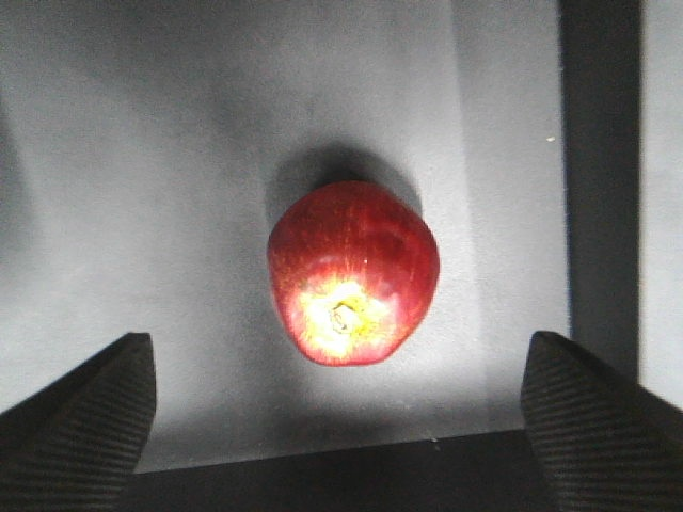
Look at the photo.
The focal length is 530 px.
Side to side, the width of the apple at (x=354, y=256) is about 7 centimetres.
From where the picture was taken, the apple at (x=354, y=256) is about 19 centimetres away.
